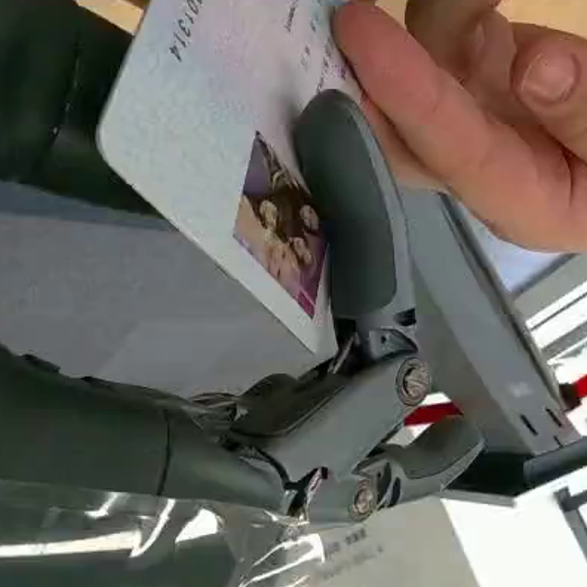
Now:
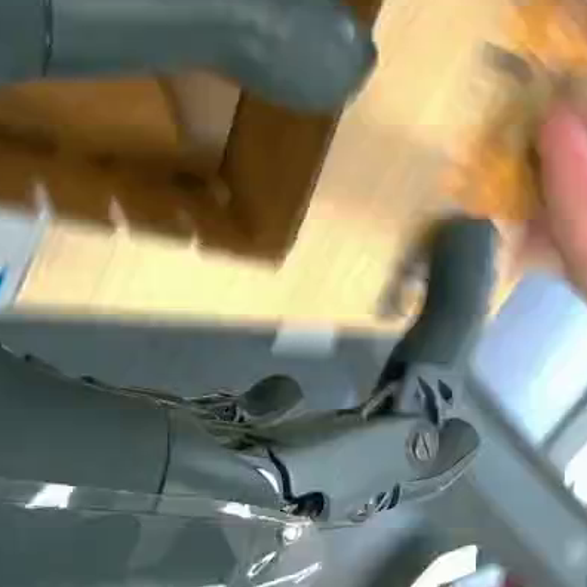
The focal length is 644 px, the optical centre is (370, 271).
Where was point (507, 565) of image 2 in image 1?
[454, 389]
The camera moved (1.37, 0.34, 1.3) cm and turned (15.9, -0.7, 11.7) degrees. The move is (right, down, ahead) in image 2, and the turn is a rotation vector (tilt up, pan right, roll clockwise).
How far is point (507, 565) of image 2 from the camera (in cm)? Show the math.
Same point in image 1: (454, 389)
Lens distortion: small
Without the rotation = (454, 389) rotated by (-15.9, 0.7, -11.7) degrees = (514, 565)
Disparity in x = 514 − 507 = 7 px, too small to triangulate
Estimated depth ≈ 111.0 cm
